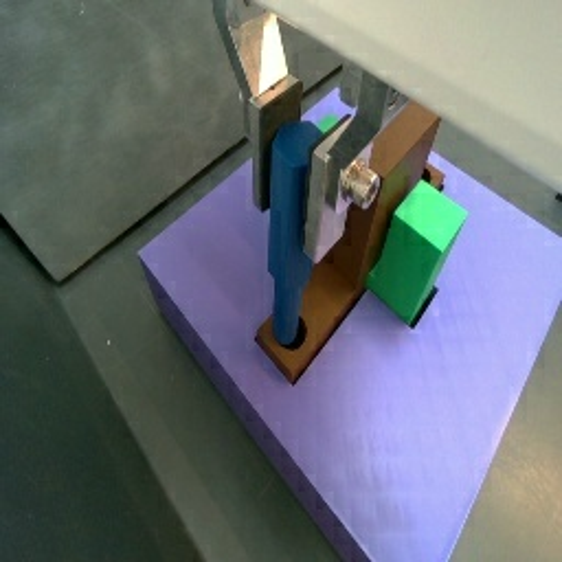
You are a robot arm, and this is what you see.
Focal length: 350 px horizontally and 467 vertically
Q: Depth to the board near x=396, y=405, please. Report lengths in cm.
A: 19.6 centimetres
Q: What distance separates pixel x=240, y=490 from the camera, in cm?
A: 22.4 centimetres
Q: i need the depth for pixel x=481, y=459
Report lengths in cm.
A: 18.2 centimetres
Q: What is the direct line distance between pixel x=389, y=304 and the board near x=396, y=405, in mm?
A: 50 millimetres
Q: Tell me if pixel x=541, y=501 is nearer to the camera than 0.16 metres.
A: no
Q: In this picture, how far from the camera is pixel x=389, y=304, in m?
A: 0.223 metres
